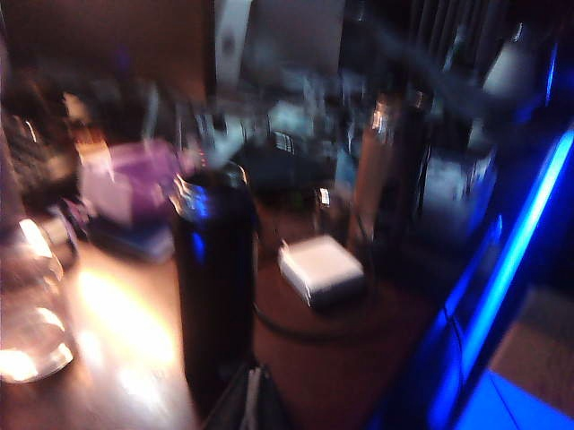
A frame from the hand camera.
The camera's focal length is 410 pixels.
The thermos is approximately 59 millimeters in width.
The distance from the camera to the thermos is 305 millimeters.
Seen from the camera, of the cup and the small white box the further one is the small white box.
